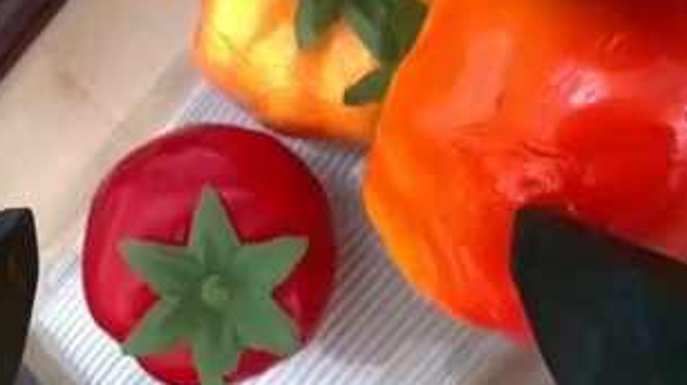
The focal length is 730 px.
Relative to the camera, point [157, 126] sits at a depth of 0.238 m.
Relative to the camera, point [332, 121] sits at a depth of 0.166 m.
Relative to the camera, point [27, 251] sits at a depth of 0.097 m.
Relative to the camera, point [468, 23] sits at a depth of 0.122 m.
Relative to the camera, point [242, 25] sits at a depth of 0.162 m.
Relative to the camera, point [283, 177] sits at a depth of 0.180 m.
